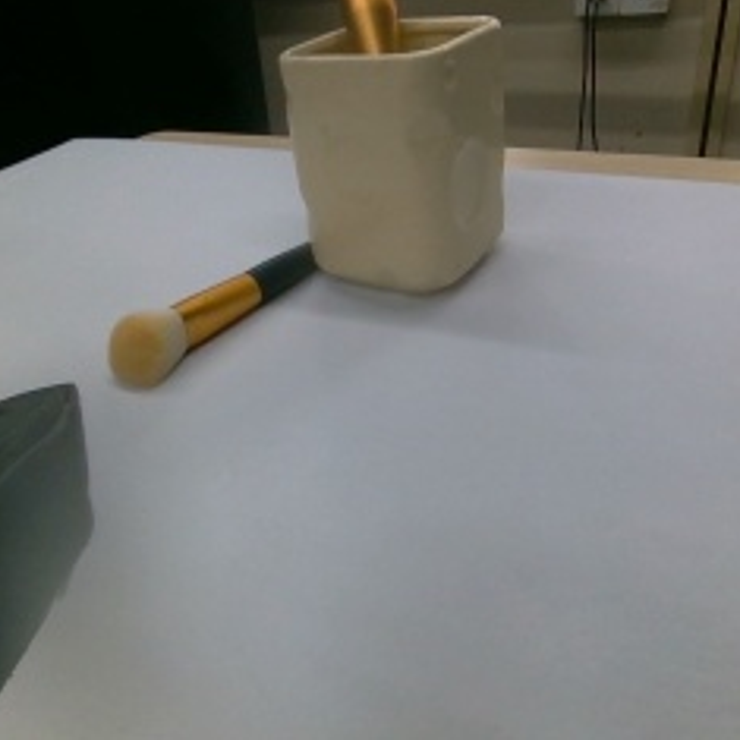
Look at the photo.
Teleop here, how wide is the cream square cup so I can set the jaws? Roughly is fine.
About 94 mm
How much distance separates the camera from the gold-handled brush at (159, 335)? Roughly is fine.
About 285 mm
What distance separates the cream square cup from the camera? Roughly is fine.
About 273 mm
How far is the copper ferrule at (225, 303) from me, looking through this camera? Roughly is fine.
About 316 mm
